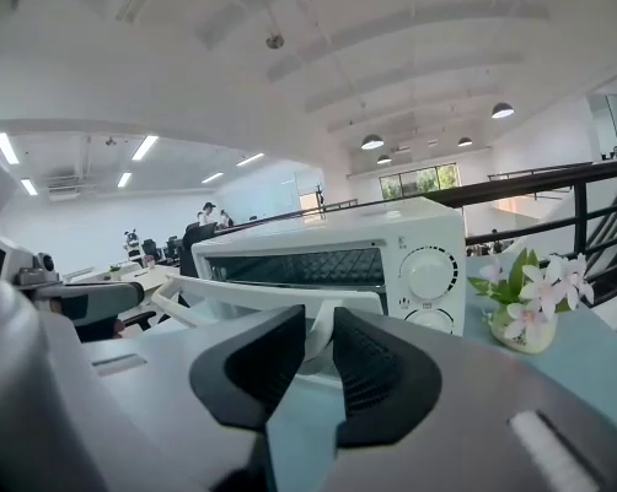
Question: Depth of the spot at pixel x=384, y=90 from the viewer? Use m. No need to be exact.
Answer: about 2.8 m

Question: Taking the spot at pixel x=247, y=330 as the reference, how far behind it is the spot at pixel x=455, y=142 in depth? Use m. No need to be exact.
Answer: about 3.8 m

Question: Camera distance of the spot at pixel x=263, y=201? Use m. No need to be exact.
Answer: about 5.4 m

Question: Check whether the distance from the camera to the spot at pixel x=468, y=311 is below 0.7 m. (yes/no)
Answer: yes

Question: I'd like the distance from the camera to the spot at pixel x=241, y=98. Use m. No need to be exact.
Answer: about 2.5 m

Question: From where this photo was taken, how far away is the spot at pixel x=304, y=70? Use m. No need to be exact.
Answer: about 2.3 m

